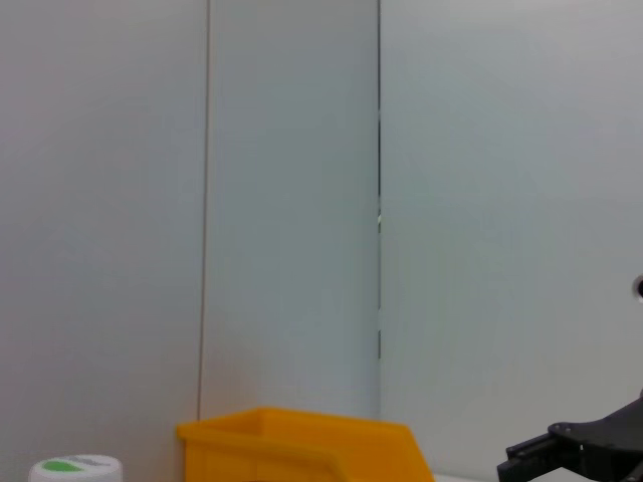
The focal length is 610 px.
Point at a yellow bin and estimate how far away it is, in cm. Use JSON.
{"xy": [264, 444], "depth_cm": 53.3}
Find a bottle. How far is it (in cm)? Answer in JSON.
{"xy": [74, 467], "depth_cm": 21.7}
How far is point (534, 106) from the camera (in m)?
0.873
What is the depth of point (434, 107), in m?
0.954
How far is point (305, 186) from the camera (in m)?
0.810
